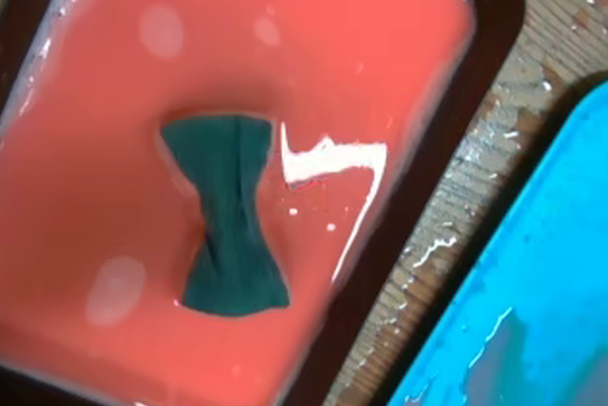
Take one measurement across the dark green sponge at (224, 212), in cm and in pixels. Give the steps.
Actual size ≈ 8.8 cm
Endpoints: (215, 116), (235, 316)
Size in pixels = √((235 − 215)² + (316 − 116)²) = 201 px
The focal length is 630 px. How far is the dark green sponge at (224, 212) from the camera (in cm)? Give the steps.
Depth = focal length × actual size / size in pixels = 630 × 8.8 / 201 = 27.6 cm
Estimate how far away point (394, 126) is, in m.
0.304
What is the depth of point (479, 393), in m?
0.346
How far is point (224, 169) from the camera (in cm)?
26.6
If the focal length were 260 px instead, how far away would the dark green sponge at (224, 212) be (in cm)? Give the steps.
Depth = focal length × actual size / size in pixels = 260 × 8.8 / 201 = 11.4 cm
